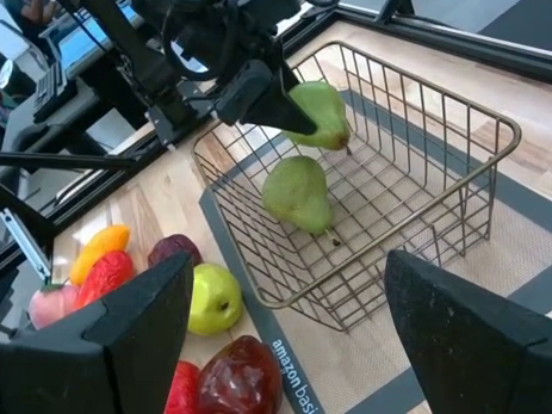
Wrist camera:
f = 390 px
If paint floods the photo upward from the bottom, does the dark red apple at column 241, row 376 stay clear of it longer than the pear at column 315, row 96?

no

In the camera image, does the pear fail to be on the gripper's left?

yes

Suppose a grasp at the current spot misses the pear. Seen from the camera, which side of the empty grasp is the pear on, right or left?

right

